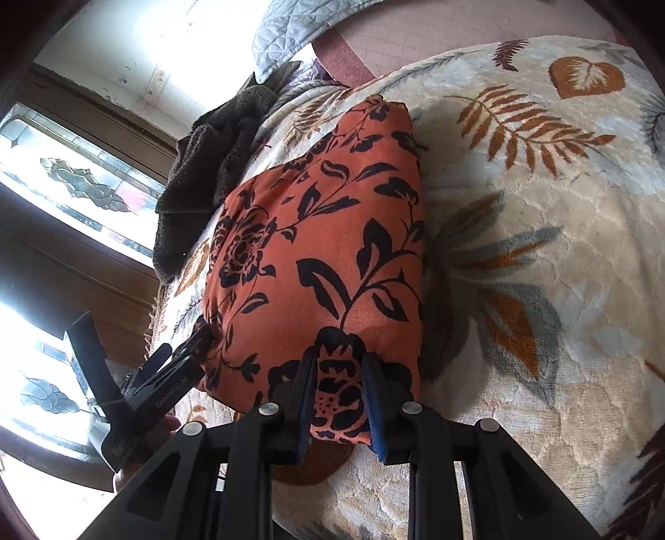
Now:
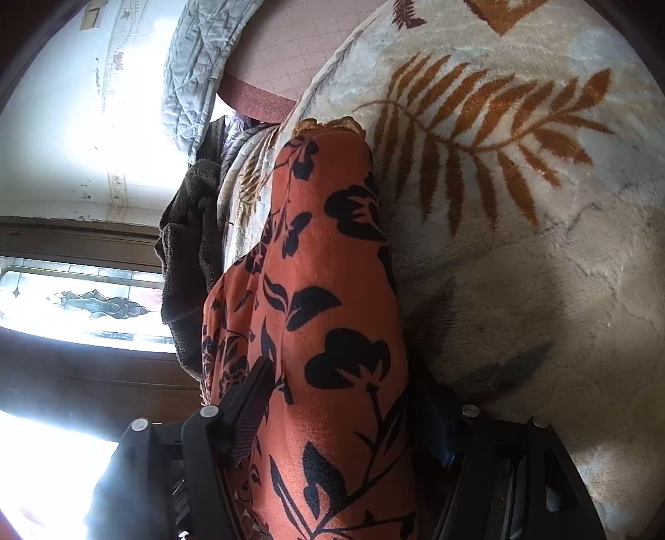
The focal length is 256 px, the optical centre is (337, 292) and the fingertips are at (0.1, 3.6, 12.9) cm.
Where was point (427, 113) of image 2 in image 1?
[503, 115]
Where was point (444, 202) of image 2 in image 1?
[504, 155]
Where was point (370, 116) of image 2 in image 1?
[459, 104]
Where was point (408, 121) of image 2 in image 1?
[488, 115]
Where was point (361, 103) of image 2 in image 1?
[453, 94]
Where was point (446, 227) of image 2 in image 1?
[503, 165]
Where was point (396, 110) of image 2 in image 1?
[480, 107]
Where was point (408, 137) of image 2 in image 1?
[486, 122]
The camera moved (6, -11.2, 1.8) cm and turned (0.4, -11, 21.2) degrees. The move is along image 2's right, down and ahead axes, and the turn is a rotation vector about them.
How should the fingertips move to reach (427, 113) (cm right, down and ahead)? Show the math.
Match in image 1: (503, 115)
Lens distortion: too large to triangulate
Depth by eye ≈ 11.7 cm
Right of the camera ≈ 5.3 cm
Down from the camera ≈ -10.6 cm
From the fingertips = (right, down, depth) − fingertips = (5.3, -10.6, 11.7) − (0.1, 3.6, 12.9) = (5.2, -14.2, -1.2) cm
If I closed now, would that point be between the fingertips? no
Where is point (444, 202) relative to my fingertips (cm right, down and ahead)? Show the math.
Match in image 1: (504, 155)
Lens distortion: too large to triangulate
Depth by eye ≈ 11.1 cm
Right of the camera ≈ 5.2 cm
Down from the camera ≈ -4.4 cm
From the fingertips = (right, down, depth) − fingertips = (5.2, -4.4, 11.1) − (0.1, 3.6, 12.9) = (5.1, -8.0, -1.8) cm
If I closed now, would that point be between the fingertips? no
